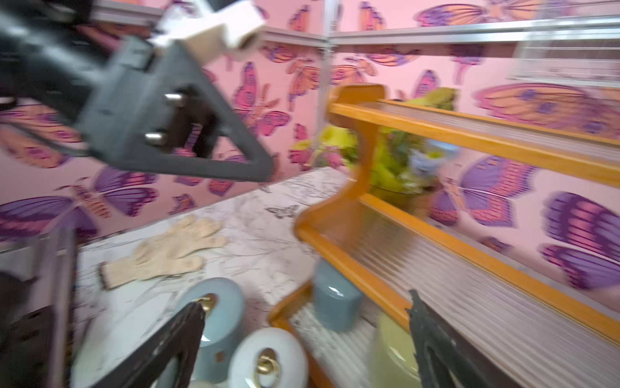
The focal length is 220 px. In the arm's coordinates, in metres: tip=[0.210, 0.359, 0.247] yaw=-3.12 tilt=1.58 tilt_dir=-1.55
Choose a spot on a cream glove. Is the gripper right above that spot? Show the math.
Cream glove: at (164, 250)
Spot straight below the gripper: below the picture
Gap right in the picture ≈ -0.270 m
Gap up in the picture ≈ 0.273 m
Picture right, in the arm's axes = (cos(yaw), sin(yaw)) = (cos(-3.12), sin(-3.12)) = (-1.000, -0.022)
Picture up, in the arm's axes = (-sin(yaw), cos(yaw)) = (0.022, -1.000)
Move = gap right × picture right + gap up × picture up = -0.270 × (-1.000, -0.022) + 0.273 × (0.022, -1.000) = (0.276, -0.267) m
Goal = tip + move = (0.210, 0.359) + (0.276, -0.267) = (0.486, 0.092) m
Distance to move = √(0.276² + (-0.267)²) = 0.384 m
Lined up (within 0.02 m)? 0.384 ≥ 0.02, so no
